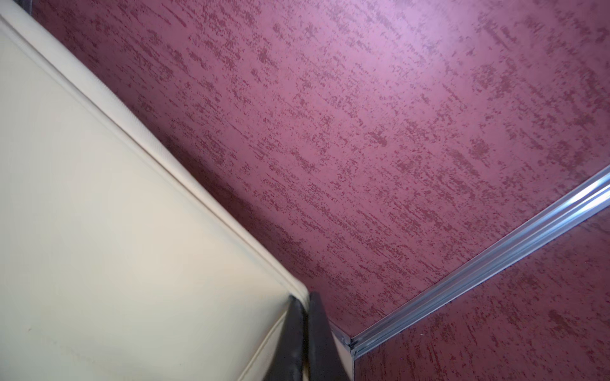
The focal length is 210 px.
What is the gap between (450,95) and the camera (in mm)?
393

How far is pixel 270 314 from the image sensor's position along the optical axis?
0.096 m

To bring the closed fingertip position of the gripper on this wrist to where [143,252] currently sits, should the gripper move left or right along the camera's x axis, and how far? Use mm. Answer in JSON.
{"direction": "left", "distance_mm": 75}

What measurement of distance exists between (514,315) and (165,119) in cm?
84.8

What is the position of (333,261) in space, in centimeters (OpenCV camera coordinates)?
(8.8, 19.1, 58.3)

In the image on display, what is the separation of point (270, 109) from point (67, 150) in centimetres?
40.4

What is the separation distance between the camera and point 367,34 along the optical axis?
1.262 feet

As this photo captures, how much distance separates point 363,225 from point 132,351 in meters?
0.476

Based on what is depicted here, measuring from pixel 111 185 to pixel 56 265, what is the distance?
0.047 m

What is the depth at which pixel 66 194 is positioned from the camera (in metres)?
0.098

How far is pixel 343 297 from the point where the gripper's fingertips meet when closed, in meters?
0.598

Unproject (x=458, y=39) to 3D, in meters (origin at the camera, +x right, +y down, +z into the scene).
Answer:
(0.266, -0.232, 0.362)

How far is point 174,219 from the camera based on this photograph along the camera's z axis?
0.315 feet

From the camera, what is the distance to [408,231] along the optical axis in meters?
0.509

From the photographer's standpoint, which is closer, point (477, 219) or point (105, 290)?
point (105, 290)

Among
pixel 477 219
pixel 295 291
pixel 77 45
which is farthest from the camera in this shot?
pixel 77 45

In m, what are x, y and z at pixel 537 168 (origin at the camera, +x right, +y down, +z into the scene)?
(0.454, -0.032, 0.410)

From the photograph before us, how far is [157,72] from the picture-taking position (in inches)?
19.61

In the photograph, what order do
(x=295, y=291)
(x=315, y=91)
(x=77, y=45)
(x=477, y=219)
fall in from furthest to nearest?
(x=77, y=45), (x=477, y=219), (x=315, y=91), (x=295, y=291)

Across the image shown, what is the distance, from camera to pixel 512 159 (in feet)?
1.352

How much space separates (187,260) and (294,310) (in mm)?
54

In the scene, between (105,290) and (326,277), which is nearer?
(105,290)

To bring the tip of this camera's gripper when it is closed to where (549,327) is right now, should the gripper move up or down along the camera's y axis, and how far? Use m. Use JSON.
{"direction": "down", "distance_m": 0.169}

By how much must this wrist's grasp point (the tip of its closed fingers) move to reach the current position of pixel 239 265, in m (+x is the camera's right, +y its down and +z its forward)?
(-0.029, -0.017, 0.002)

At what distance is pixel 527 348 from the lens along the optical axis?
1.186 feet

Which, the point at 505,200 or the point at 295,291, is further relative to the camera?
the point at 505,200
